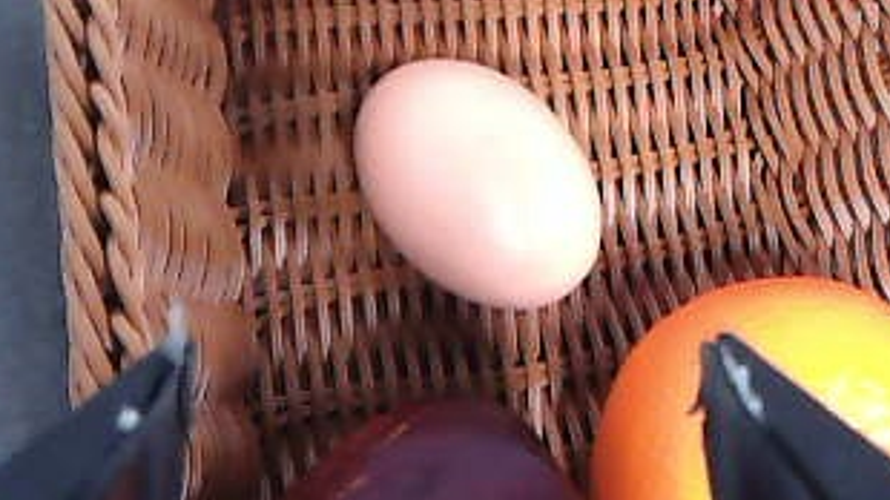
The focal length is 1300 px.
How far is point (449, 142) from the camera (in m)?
0.27
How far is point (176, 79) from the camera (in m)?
0.27
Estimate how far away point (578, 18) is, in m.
0.33
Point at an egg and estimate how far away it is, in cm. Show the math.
Pixel: (480, 185)
Edge pixels: (376, 83), (579, 286)
Span in pixels = sqrt((579 - 376)**2 + (286 - 83)**2) = 287 px
Real span ~ 6.0 cm
Distance = focal length * real span / span in pixels = 1300 * 6.0 / 287 = 27.2 cm
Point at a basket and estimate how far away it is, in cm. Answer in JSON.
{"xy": [124, 38], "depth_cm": 25.0}
